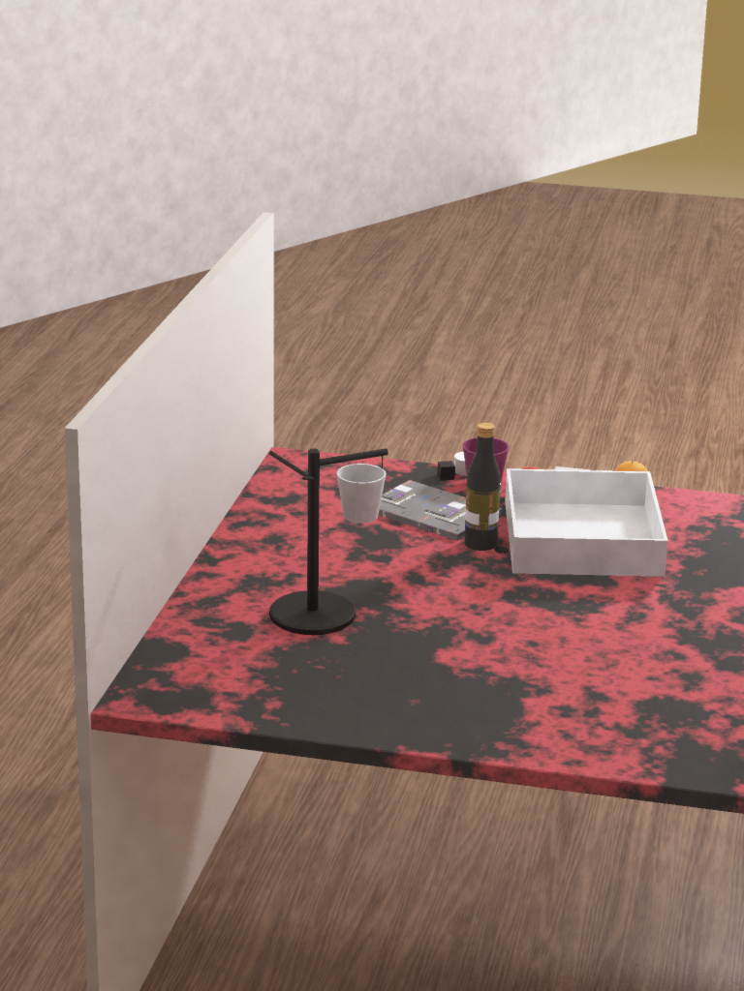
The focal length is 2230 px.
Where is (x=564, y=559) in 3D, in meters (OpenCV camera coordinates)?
(0.339, 0.113, 3.934)

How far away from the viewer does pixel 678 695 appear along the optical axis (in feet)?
11.650

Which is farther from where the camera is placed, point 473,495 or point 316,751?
point 473,495

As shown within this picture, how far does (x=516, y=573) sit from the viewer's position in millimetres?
3946

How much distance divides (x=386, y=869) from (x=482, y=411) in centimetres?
238.5

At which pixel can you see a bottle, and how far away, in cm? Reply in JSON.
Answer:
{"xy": [482, 494], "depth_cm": 398.3}

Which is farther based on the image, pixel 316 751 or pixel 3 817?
pixel 3 817

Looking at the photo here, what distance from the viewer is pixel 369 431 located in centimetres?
628.2

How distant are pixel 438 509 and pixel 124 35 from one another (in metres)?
3.331

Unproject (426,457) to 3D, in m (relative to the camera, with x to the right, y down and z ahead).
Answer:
(0.150, -0.105, 6.117)

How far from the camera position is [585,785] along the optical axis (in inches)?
130.87

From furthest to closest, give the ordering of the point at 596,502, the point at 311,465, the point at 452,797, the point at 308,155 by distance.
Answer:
the point at 308,155
the point at 452,797
the point at 596,502
the point at 311,465

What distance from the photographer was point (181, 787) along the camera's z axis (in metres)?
4.044

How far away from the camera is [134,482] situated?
140.23 inches

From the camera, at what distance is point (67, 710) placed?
4803 mm

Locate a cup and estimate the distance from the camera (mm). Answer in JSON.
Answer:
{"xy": [360, 492], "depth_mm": 3675}

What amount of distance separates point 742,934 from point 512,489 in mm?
922

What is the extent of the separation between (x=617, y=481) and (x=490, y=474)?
13.19 inches

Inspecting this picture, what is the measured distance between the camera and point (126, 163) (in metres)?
7.172
